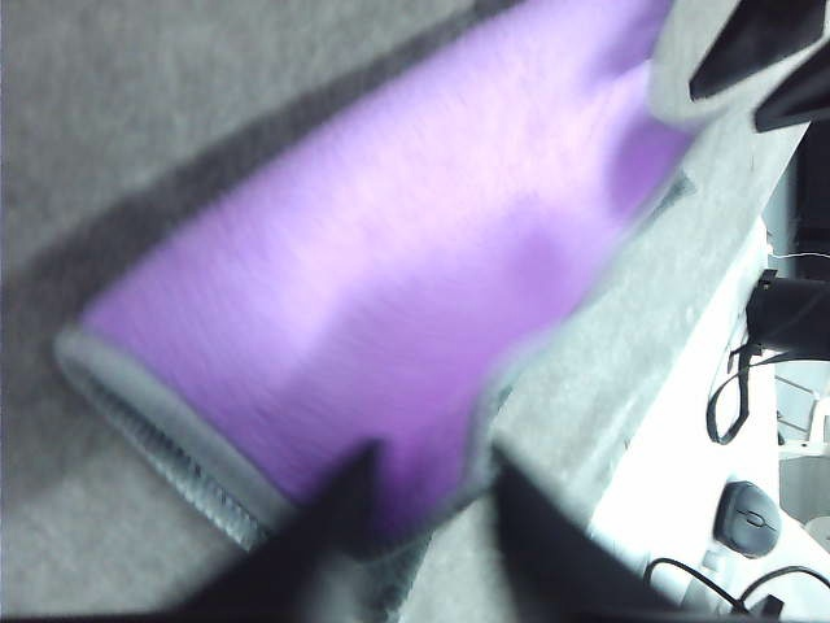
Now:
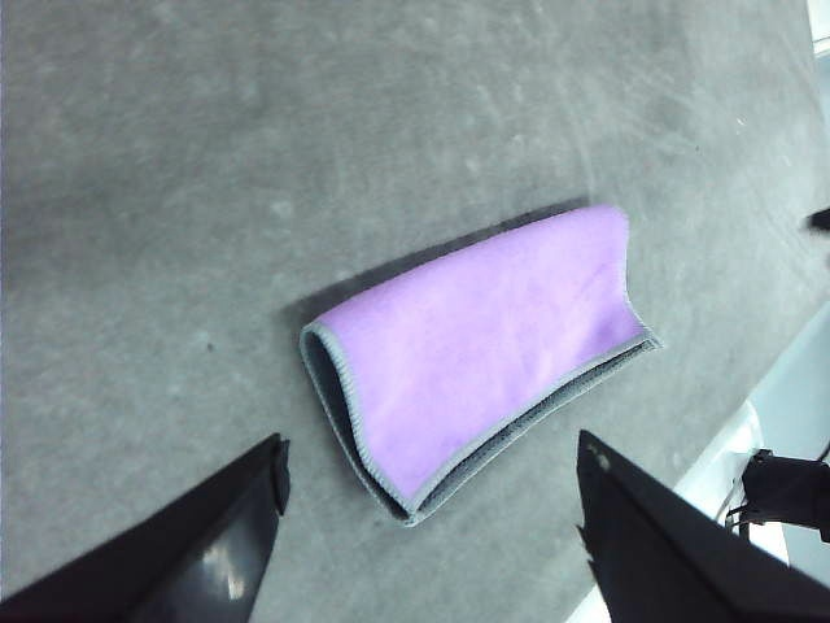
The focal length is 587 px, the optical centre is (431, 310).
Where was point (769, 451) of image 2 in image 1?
[775, 271]
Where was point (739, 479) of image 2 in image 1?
[743, 311]
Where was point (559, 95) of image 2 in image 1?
out of view
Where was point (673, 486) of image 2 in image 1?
[683, 347]
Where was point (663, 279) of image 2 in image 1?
[692, 70]
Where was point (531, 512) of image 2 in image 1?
[533, 454]
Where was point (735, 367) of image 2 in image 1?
[753, 178]
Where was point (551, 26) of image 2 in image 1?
out of view
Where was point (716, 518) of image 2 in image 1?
[718, 367]
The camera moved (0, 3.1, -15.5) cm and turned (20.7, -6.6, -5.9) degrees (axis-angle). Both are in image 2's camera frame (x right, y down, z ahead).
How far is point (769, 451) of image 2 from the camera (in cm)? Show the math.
In image 1: (775, 271)
Lens distortion: small
Corrected for the turn = (775, 271) rotated by (-20.7, 6.6, 5.9) degrees = (888, 540)
Parallax in x = 888 − 769 = 119 px
Pixels from centre = 888 − 431 = 457 px
Depth = (focal length × move right − pixels from centre × move ahead) ÷ parallax = (587 × 0 − 457 × (-15.5)) ÷ 119 = (0 − (-7083.5)) ÷ 119 = 7083.5 ÷ 119 = 59.5 cm
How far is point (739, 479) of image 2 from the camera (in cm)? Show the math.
In image 1: (743, 311)
Lens distortion: small
Corrected for the turn = (743, 311) rotated by (-20.7, 6.6, 5.9) degrees = (854, 585)
Parallax in x = 854 − 739 = 115 px
Pixels from centre = 854 − 431 = 423 px
Depth = (focal length × move right − pixels from centre × move ahead) ÷ parallax = (587 × 0 − 423 × (-15.5)) ÷ 115 = (0 − (-6556.5)) ÷ 115 = 6556.5 ÷ 115 = 57.0 cm
